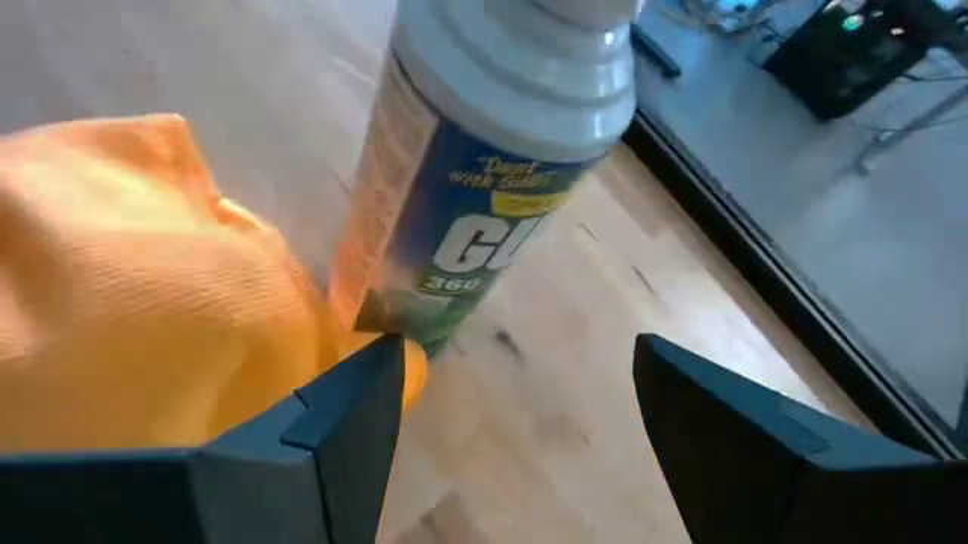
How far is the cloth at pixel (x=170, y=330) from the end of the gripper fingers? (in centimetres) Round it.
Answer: 11 centimetres
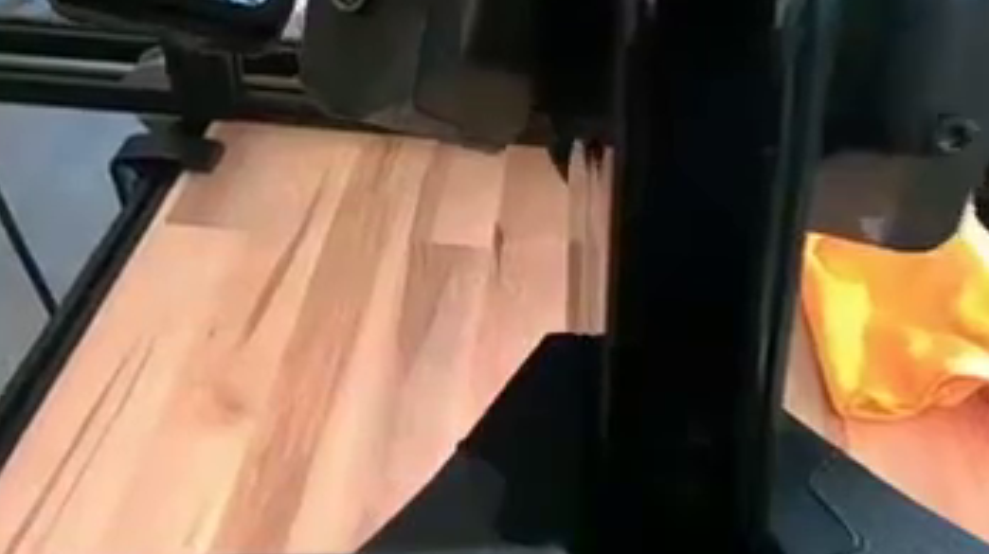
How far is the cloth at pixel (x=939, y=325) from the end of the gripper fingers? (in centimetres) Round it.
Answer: 38 centimetres
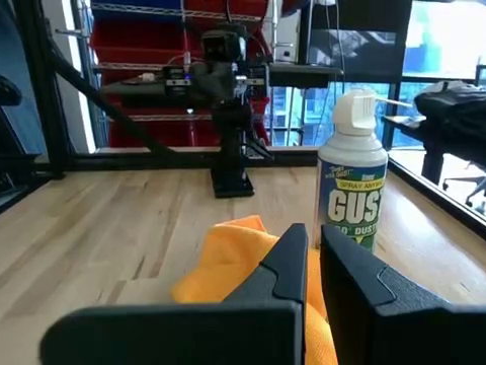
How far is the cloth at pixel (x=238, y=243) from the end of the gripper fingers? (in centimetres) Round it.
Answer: 24 centimetres
